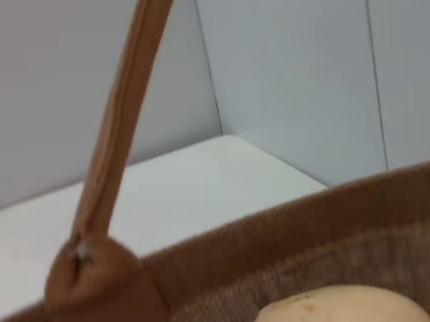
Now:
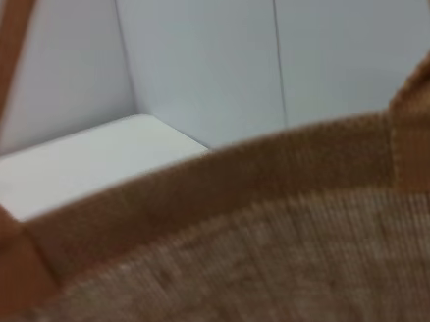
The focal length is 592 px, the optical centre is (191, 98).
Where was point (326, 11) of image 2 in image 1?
[429, 32]
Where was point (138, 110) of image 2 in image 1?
[223, 131]
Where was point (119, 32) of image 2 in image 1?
[204, 54]
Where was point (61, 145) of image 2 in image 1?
[149, 166]
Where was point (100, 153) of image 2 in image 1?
[188, 175]
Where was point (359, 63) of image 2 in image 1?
out of view
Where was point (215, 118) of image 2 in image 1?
[305, 140]
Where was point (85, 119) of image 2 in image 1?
[172, 140]
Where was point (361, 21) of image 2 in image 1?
out of view
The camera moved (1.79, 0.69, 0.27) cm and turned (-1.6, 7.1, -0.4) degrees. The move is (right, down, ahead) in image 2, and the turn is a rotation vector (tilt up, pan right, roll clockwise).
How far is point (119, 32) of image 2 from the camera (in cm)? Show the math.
In image 1: (204, 54)
Lens distortion: small
Corrected for the turn = (204, 54) rotated by (1.6, -7.1, 0.4) degrees = (131, 37)
Parallax in x = 131 - 119 = 12 px
Pixels from centre = 131 - 191 = -60 px
Depth = (focal length × move right - pixels from centre × move ahead) / parallax = (592 × 1.79 - (-60) × 0.27) / 12 = (1059.68 - (-16.2)) / 12 = 1075.88 / 12 = 89.7 cm
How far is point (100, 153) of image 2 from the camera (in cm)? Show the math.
In image 1: (188, 175)
Lens distortion: small
Corrected for the turn = (188, 175) rotated by (1.6, -7.1, 0.4) degrees = (114, 159)
Parallax in x = 114 - 100 = 14 px
Pixels from centre = 114 - 191 = -77 px
Depth = (focal length × move right - pixels from centre × move ahead) / parallax = (592 × 1.79 - (-77) × 0.27) / 14 = (1059.68 - (-20.79)) / 14 = 1080.47 / 14 = 77.2 cm
